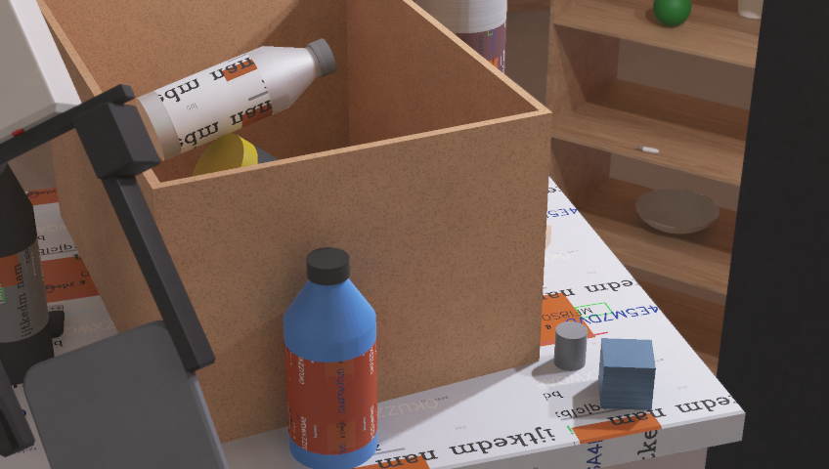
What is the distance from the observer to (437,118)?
1.265 meters

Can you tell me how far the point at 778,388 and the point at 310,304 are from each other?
841 mm

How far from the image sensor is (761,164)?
1.655 metres

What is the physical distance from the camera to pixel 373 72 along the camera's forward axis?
4.542 ft

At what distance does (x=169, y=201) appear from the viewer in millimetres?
984

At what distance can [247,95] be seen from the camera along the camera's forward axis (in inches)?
46.44

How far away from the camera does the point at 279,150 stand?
1.459 metres

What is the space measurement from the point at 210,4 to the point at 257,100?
0.696 feet

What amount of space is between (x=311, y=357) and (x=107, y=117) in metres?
0.457

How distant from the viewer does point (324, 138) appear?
4.835 ft

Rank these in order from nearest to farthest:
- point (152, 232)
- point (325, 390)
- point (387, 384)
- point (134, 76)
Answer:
point (152, 232), point (325, 390), point (387, 384), point (134, 76)

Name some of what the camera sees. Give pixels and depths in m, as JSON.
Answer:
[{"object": "block", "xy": [627, 373], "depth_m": 1.117}, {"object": "cylinder", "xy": [570, 346], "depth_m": 1.166}]

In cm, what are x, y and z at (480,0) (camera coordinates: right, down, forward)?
(6.2, -21.9, 137.8)

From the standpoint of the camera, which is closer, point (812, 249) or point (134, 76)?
point (134, 76)

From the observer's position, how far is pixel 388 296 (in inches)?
43.17

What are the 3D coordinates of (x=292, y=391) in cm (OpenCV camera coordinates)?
(-8.6, 11.1, 104.8)

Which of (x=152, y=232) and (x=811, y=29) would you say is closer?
(x=152, y=232)

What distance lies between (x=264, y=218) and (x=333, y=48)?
446 millimetres
